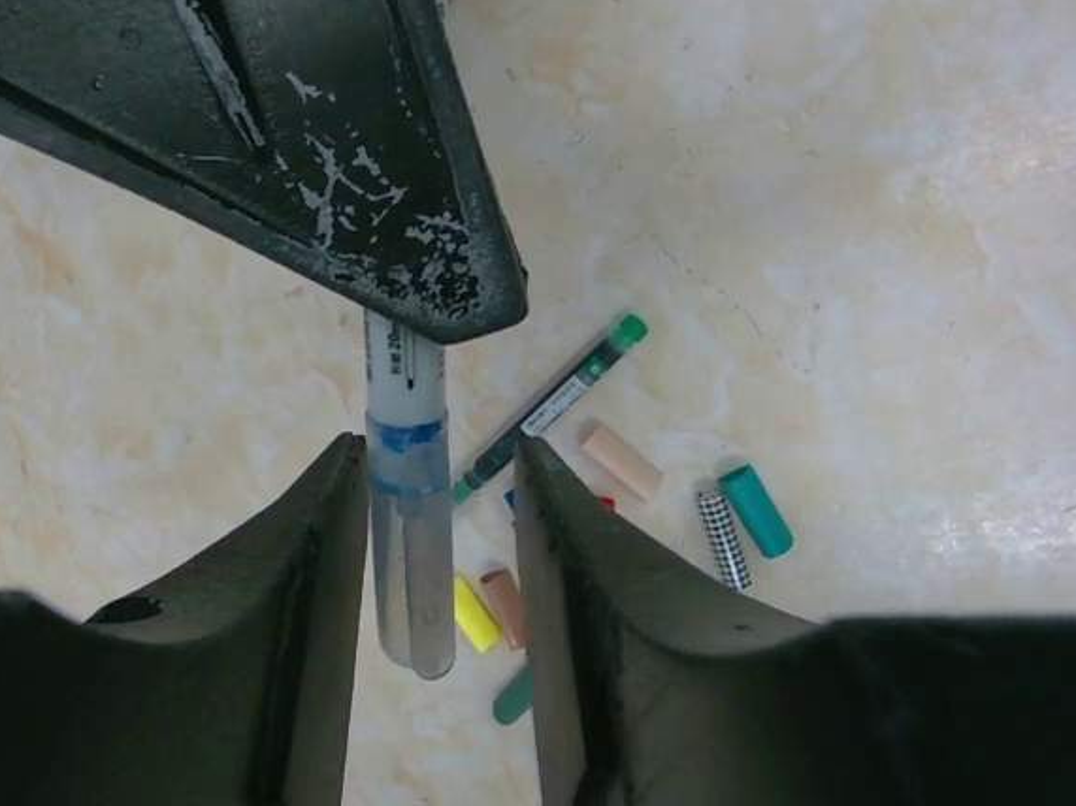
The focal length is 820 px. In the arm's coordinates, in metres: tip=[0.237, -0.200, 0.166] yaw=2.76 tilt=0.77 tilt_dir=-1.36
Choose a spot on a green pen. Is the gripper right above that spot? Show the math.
Green pen: at (553, 407)
Going straight down, the gripper lands at: (653, 309)
Error right in the picture ≈ -0.031 m
Error up in the picture ≈ -0.037 m
Picture right, in the arm's axes = (cos(yaw), sin(yaw)) = (cos(2.76), sin(2.76)) = (-0.928, 0.372)
Picture up, in the arm's axes = (-sin(yaw), cos(yaw)) = (-0.372, -0.928)
Move = error right × picture right + error up × picture up = -0.031 × (-0.928, 0.372) + (-0.037) × (-0.372, -0.928) = (0.043, 0.023) m
Target = tip + move = (0.237, -0.200) + (0.043, 0.023) = (0.280, -0.177) m
Distance to move = √(0.043² + 0.023²) = 0.049 m
Lined up (within 0.02 m)? 0.049 ≥ 0.02, so no
